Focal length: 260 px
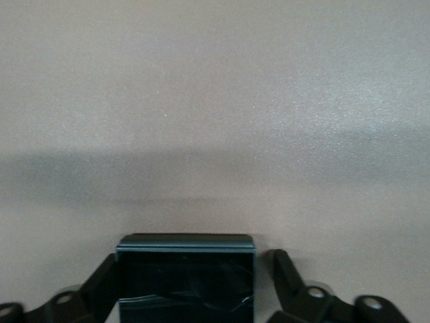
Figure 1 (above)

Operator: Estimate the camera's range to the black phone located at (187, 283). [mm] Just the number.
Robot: 130
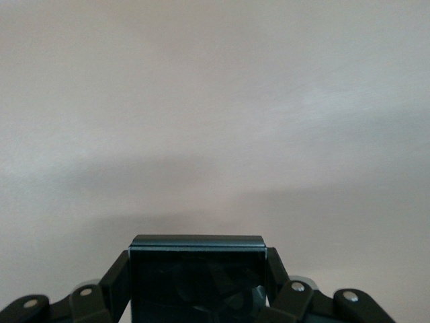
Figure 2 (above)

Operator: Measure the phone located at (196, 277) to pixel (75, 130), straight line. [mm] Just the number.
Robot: 197
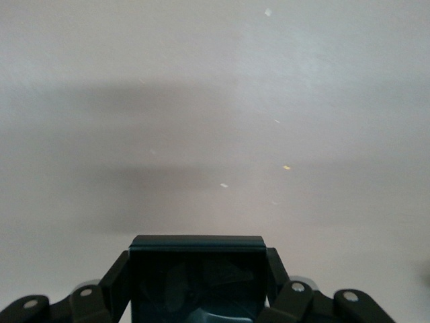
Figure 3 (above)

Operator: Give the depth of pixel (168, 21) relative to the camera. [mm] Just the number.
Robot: 274
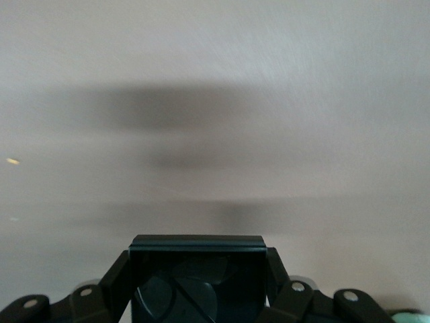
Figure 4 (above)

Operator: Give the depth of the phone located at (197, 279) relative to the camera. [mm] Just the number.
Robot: 136
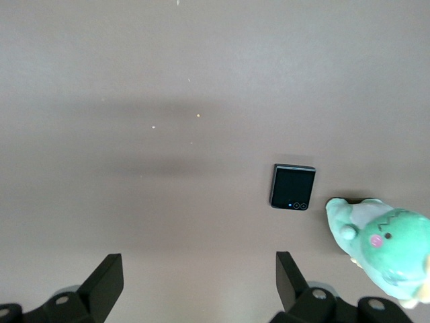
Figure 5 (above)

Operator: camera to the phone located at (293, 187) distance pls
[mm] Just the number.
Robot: 473
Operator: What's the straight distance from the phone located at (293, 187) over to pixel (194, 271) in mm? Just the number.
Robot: 272
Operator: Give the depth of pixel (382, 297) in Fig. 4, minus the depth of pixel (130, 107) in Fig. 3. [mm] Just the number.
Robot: -70
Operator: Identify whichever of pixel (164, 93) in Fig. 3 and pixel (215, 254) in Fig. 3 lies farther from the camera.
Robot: pixel (164, 93) in Fig. 3
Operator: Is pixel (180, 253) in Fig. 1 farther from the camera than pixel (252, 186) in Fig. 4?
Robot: no
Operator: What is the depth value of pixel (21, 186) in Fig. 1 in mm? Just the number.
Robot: 148
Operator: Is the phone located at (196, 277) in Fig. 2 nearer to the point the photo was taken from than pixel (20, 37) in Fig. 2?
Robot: yes
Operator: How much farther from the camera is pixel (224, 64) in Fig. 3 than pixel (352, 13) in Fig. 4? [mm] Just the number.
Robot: 123
